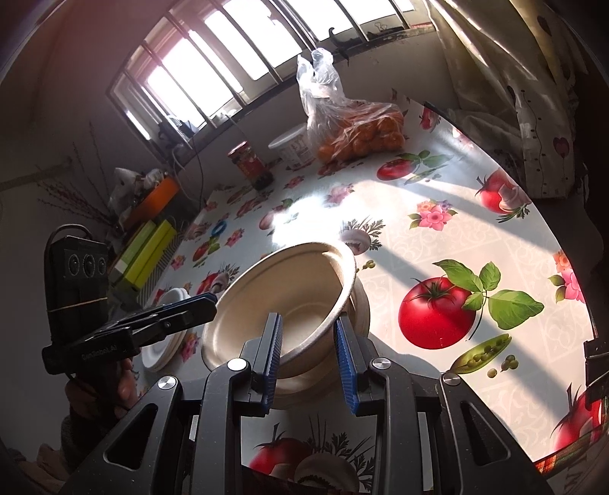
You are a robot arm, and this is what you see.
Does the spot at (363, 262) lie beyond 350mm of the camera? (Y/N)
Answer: N.
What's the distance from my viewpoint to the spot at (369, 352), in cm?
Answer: Estimated at 8.6cm.
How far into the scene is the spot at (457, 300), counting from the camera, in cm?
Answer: 16.5cm, roughly.
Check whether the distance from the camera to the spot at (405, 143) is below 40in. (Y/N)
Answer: Y.
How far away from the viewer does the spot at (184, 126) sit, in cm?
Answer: Looks like 70.1cm.
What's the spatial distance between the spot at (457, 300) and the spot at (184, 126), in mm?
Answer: About 957mm, straight-line.
